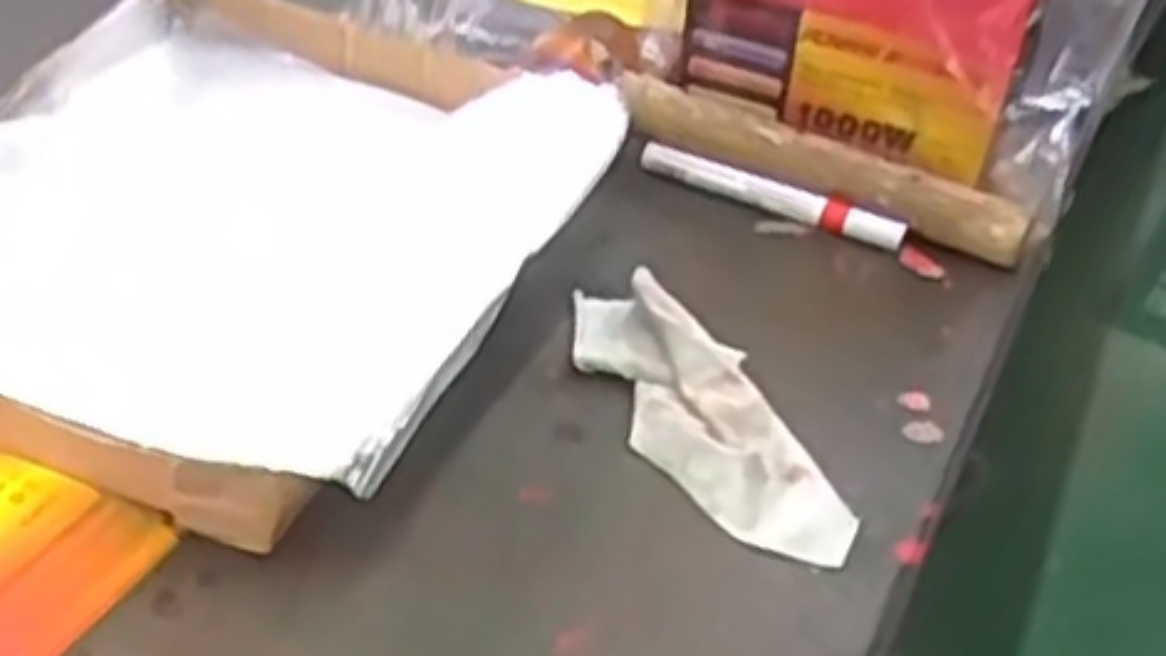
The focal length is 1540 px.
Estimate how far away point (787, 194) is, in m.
0.789
